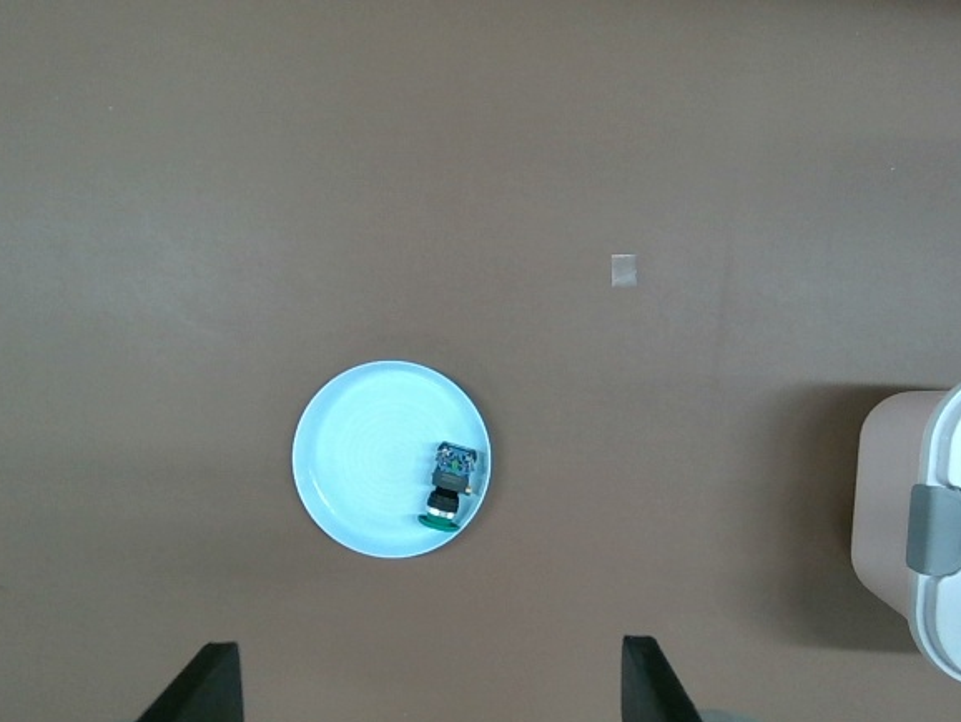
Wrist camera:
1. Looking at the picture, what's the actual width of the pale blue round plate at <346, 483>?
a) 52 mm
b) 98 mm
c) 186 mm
c
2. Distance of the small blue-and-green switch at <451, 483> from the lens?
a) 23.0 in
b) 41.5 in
a
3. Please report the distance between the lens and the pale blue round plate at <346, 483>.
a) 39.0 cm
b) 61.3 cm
b
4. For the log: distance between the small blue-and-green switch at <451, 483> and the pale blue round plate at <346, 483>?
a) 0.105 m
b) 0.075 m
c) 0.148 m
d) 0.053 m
a
